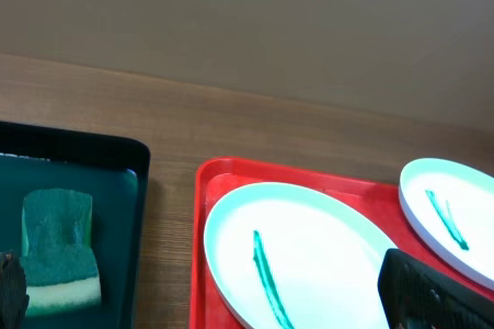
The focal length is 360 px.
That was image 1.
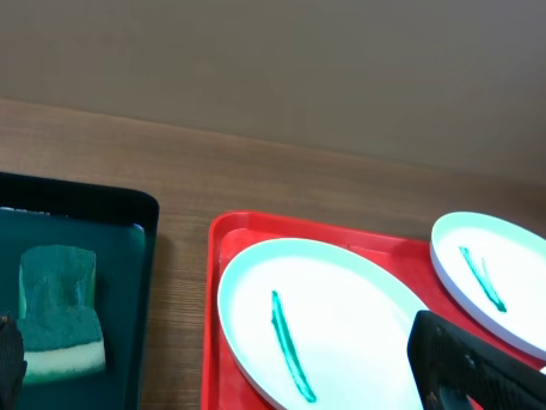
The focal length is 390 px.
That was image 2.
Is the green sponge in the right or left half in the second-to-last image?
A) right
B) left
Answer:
B
